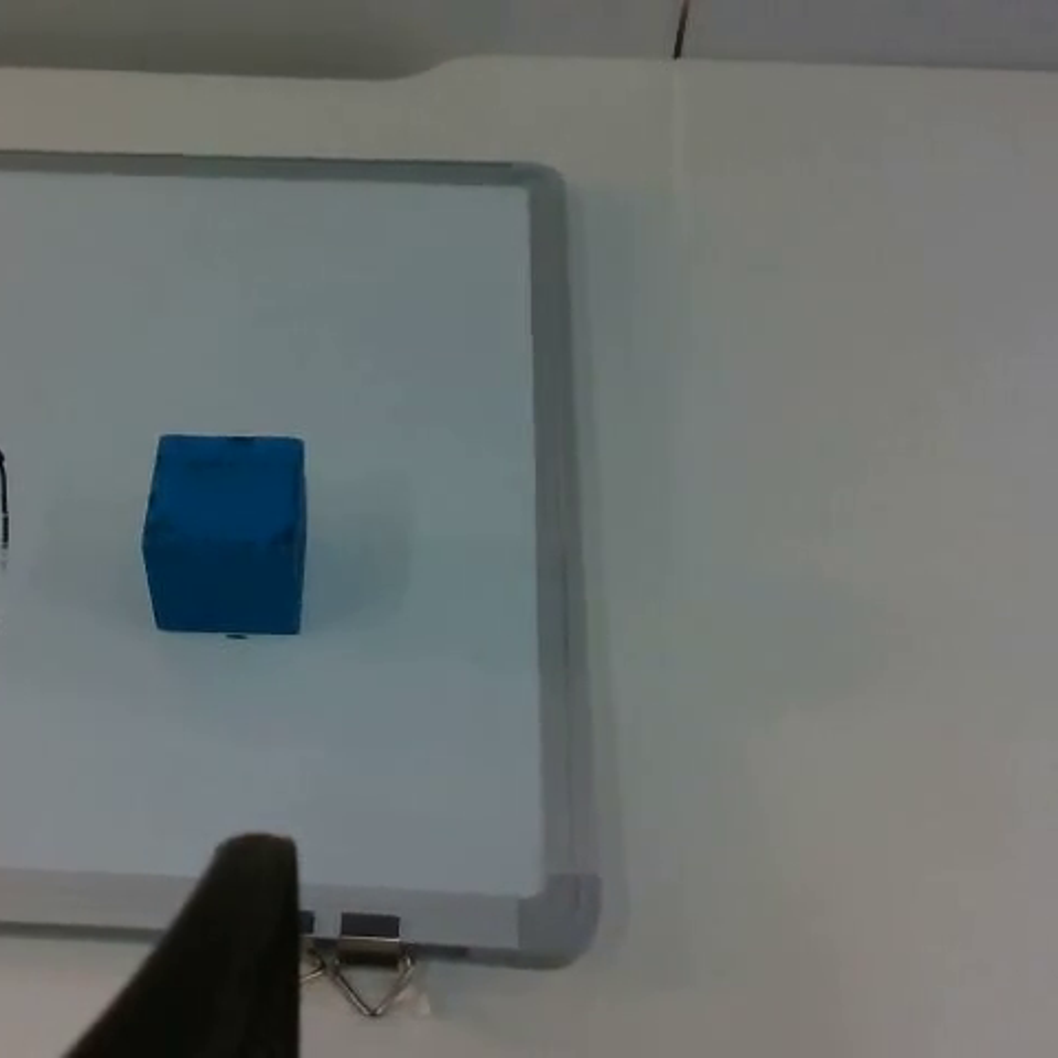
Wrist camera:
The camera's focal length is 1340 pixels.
(1) Could you tell me the width of the blue cube at column 230, row 536?
1: 1.0 inches
2: 2.0 inches
Solution: 2: 2.0 inches
(2) I'd like the distance from the camera to the binder clip at column 371, row 955.
1: 10.4 inches
2: 6.9 inches
3: 15.7 inches
4: 23.6 inches
Solution: 3: 15.7 inches
